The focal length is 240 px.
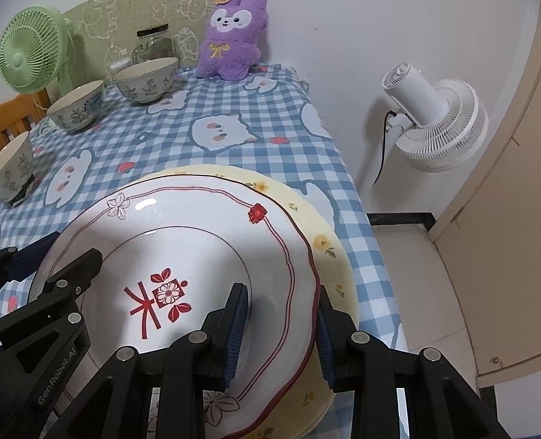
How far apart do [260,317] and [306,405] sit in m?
0.052

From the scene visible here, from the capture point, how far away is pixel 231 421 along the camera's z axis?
0.242 feet

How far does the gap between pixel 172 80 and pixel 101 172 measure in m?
0.228

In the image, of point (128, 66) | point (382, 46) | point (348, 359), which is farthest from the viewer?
point (382, 46)

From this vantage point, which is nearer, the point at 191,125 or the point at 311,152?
the point at 311,152

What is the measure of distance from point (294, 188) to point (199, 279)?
139 millimetres

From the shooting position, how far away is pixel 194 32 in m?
0.434

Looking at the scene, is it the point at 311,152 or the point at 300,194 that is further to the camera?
the point at 311,152

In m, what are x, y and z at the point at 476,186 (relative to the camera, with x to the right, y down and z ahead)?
(0.907, -0.162, 0.772)

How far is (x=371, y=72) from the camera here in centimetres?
54.8

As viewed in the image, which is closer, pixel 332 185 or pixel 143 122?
pixel 332 185

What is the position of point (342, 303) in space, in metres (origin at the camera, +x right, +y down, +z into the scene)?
(0.039, 0.046, 0.123)

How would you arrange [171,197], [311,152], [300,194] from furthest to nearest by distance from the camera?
[311,152] > [300,194] > [171,197]

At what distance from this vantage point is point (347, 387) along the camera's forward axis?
0.202 feet

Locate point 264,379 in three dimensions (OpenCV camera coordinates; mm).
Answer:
(-3, 67, 86)

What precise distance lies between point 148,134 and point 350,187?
27.8 centimetres

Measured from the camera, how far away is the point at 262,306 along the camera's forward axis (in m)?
0.115

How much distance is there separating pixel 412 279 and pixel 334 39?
102.8 cm

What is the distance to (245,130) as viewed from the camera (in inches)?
12.10

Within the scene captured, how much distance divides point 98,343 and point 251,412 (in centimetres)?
10.4

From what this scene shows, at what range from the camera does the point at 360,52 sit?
0.501m

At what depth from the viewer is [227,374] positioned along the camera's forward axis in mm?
66

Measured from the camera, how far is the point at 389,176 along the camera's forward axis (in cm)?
89.8
